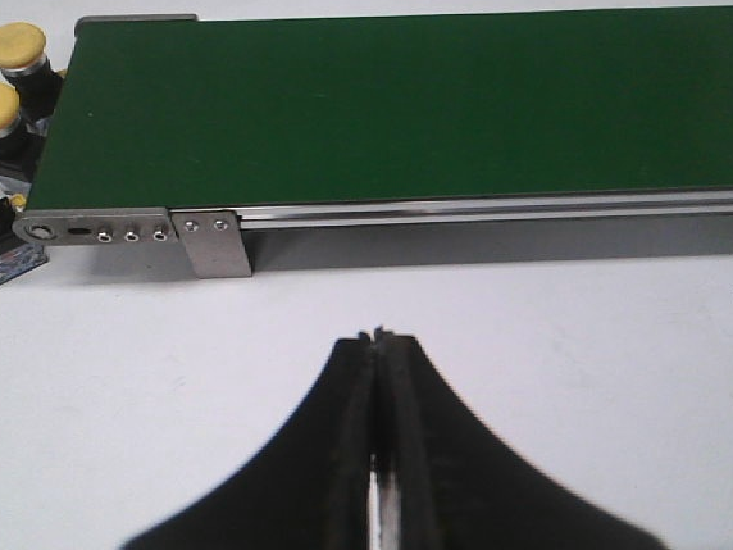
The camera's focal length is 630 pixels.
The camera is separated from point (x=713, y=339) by 36.9 cm.
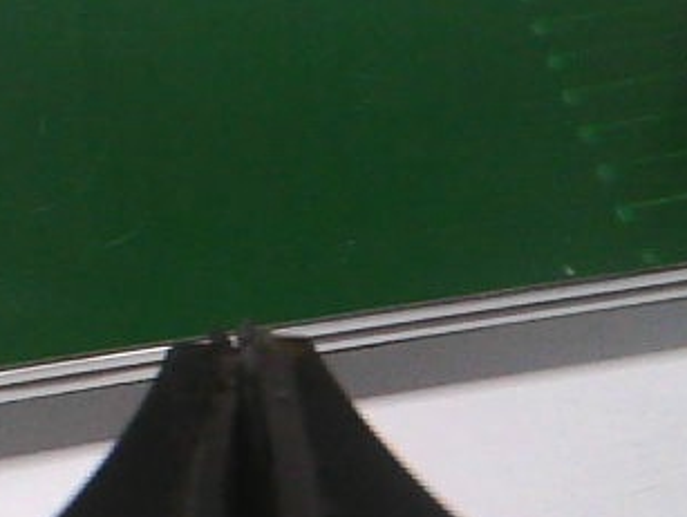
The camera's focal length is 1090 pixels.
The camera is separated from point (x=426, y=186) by 33.8 cm.
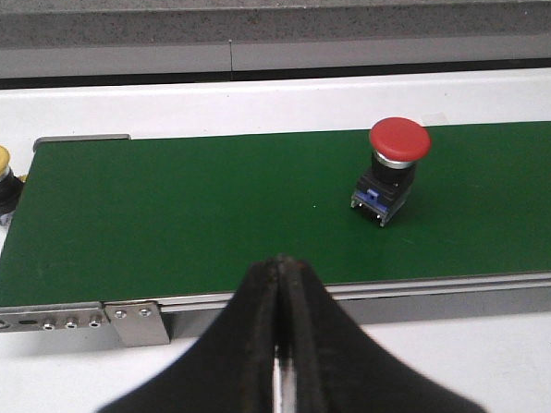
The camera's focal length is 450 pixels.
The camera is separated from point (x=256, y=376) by 6.6 cm.
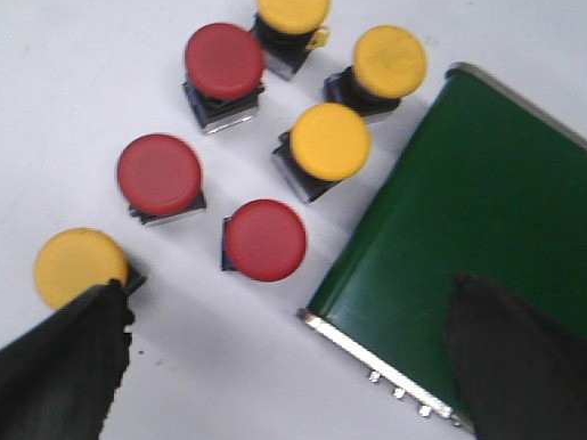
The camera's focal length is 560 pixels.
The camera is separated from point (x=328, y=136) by 26.4 cm.
